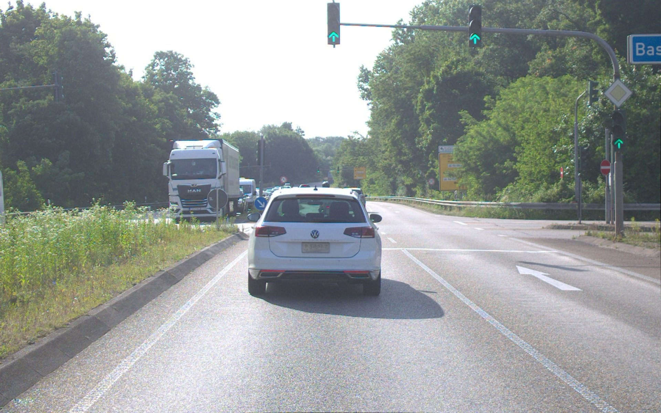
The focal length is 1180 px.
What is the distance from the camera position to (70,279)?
16.3m

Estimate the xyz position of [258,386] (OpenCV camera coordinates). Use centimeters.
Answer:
(-53, 139, 898)

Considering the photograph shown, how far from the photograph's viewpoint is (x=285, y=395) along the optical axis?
8.64 metres

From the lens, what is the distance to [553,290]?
17.4 metres

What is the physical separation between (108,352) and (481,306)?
5923mm

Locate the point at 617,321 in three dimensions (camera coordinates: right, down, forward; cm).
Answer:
(330, 136, 1346)

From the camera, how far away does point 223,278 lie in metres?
18.7

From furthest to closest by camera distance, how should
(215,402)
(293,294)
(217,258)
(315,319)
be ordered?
(217,258) > (293,294) > (315,319) > (215,402)

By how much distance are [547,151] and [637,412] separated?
6089 cm

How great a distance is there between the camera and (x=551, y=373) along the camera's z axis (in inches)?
380

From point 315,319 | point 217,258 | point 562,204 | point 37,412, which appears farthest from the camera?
point 562,204

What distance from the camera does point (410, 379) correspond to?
9.34 m

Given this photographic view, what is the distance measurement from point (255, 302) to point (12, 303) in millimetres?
3210

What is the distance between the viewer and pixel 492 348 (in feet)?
36.4

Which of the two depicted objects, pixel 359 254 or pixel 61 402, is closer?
pixel 61 402

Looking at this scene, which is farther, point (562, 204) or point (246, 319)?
point (562, 204)

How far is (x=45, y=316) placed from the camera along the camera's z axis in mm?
11796

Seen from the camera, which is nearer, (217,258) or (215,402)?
(215,402)

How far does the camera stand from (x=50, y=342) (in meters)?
10.1

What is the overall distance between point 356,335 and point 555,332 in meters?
2.12

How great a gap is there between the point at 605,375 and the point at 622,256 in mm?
17098

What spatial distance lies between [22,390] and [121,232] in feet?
40.0

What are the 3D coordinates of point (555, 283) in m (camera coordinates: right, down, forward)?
(3.64, 1.29, 18.86)
